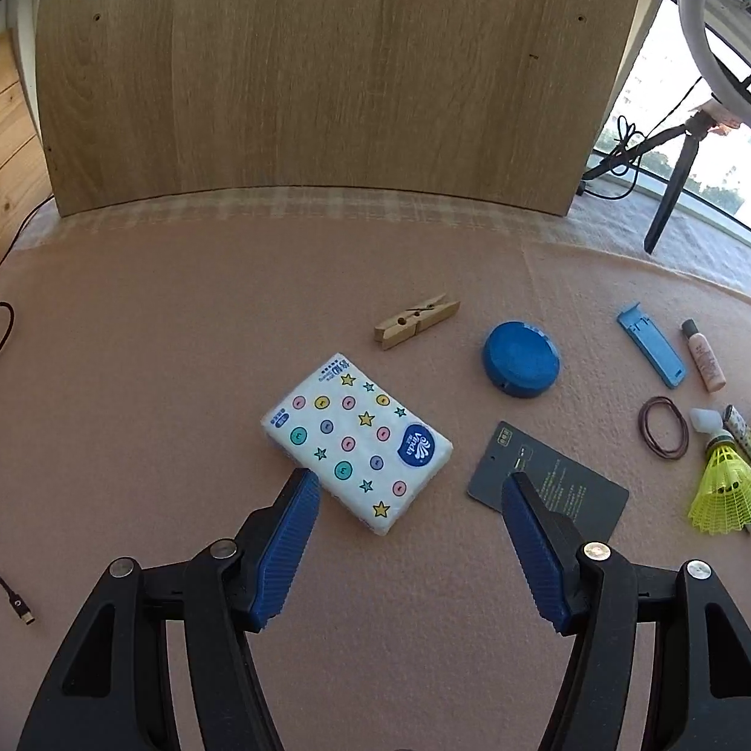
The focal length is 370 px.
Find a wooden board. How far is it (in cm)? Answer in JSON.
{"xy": [318, 86], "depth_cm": 21.9}
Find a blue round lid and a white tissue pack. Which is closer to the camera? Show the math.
Blue round lid: at (521, 358), depth ≈ 19.6 cm
White tissue pack: at (356, 443), depth ≈ 13.9 cm
Compare the depths: 13.9 < 19.6
Closer to the camera: white tissue pack
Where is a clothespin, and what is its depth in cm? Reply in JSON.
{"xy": [416, 320], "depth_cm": 19.4}
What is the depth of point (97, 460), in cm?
13.0
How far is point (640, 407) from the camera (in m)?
0.211
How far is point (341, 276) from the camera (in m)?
0.210
